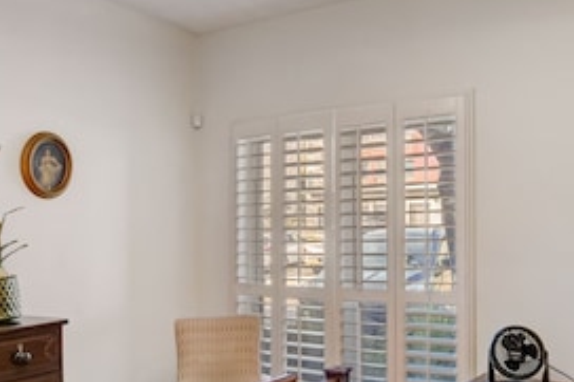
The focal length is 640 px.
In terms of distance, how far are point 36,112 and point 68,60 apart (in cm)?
36

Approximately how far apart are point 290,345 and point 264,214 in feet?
2.64

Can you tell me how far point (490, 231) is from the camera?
125 inches

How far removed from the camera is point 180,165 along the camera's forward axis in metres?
4.19

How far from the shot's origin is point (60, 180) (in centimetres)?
345

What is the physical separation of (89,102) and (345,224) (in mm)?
1571

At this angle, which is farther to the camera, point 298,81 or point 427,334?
point 298,81

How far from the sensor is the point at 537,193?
306 centimetres

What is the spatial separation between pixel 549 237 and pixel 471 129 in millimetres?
665

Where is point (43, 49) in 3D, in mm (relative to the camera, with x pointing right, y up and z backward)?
(-1242, 717, -3420)

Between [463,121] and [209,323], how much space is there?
1704 millimetres

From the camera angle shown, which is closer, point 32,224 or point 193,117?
point 32,224

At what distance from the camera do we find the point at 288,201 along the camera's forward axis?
3844 millimetres

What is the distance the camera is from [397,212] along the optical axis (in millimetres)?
3432

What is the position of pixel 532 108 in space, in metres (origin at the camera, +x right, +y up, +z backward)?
(1.21, 0.40, -3.10)

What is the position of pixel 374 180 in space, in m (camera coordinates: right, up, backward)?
(0.49, 0.05, -3.52)

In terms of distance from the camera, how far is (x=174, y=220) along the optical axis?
412cm

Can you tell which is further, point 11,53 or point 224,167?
point 224,167

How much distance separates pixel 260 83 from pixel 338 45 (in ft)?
1.91

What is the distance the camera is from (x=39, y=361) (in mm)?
2735

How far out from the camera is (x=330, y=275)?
3.63 meters
